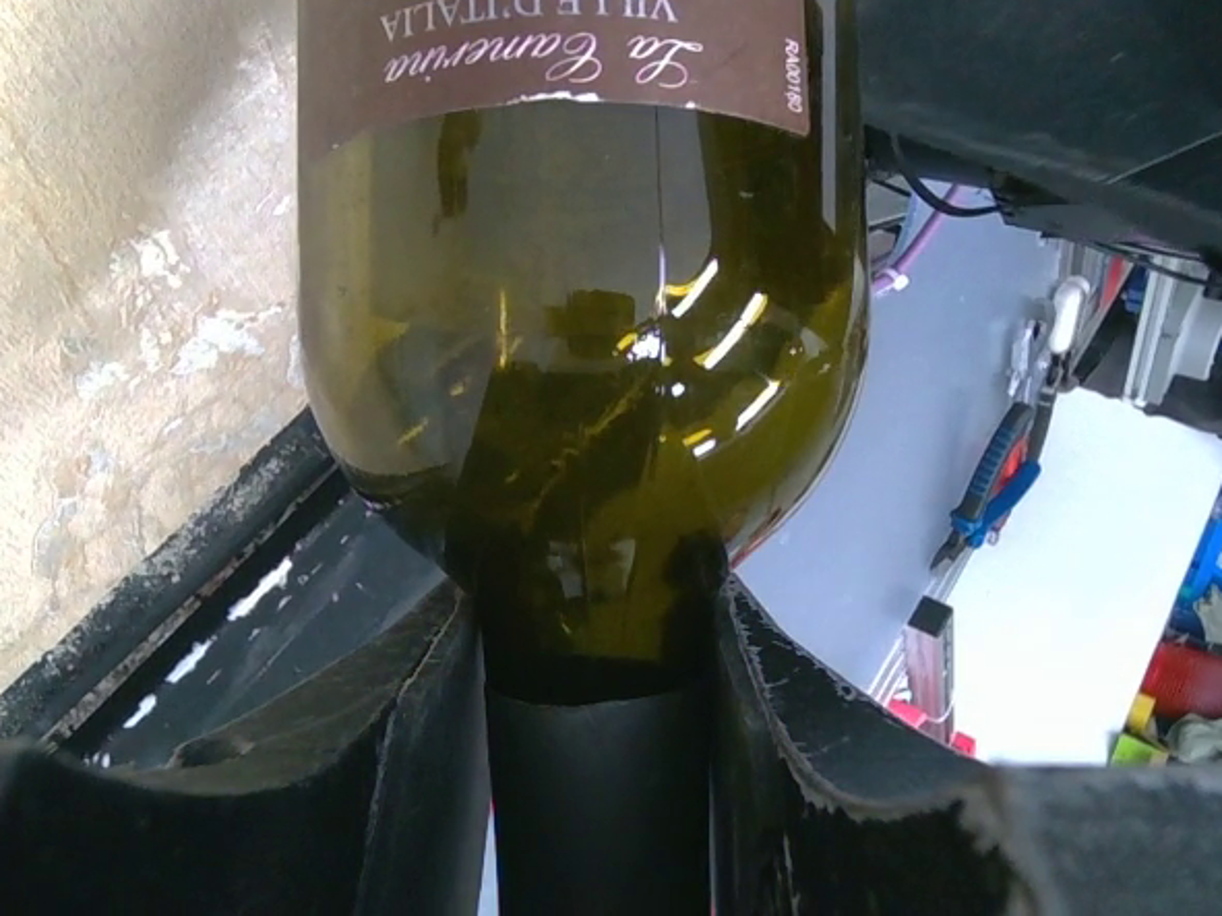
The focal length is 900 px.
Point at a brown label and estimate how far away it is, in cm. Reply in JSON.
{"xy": [557, 7], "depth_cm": 8.6}
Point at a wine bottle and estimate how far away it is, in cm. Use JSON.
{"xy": [577, 338], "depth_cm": 8.7}
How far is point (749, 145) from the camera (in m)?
0.090
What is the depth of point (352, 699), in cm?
8.3
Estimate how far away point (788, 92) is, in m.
0.093
